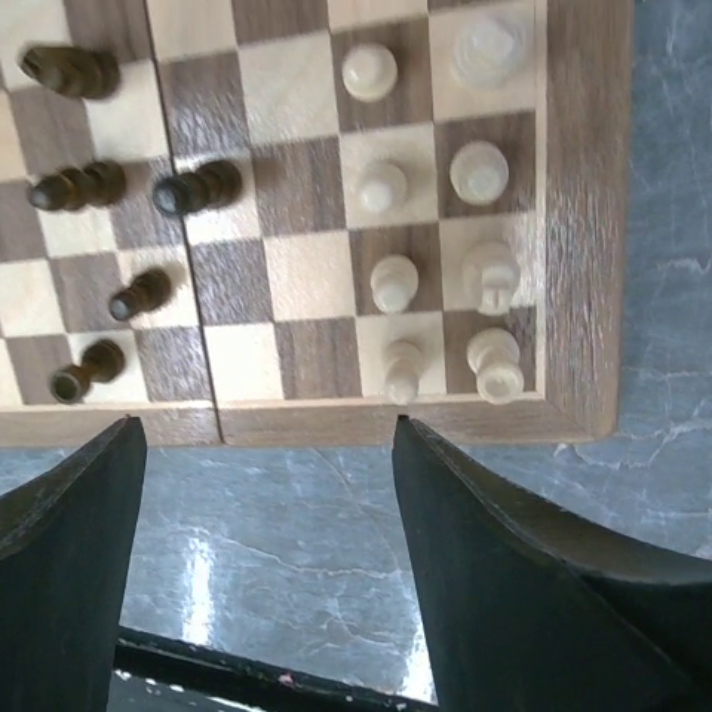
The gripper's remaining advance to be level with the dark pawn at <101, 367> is 7 cm.
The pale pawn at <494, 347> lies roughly 10 cm from the fingertips.
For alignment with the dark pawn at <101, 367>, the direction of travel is left.
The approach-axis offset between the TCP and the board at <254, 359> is 7 cm.
